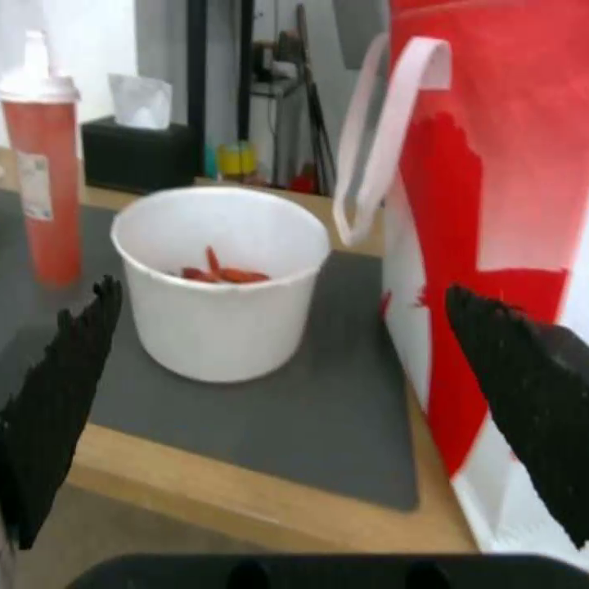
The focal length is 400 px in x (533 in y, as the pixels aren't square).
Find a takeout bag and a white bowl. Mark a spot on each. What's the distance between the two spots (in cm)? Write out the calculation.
Takeout bag: at (505, 162), depth: about 22.8 cm
White bowl: at (210, 332), depth: about 35.6 cm
Gap in the image plane: about 20.3 cm
Depth gap = 35.6 - 22.8 = 12.8 cm
Total distance = sqrt(gap in the image plane^2 + depth gap^2) = sqrt(20.3^2 + 12.8^2) = 24.0 cm
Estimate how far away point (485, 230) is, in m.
0.242
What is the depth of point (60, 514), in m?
1.200
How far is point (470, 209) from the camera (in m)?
0.249
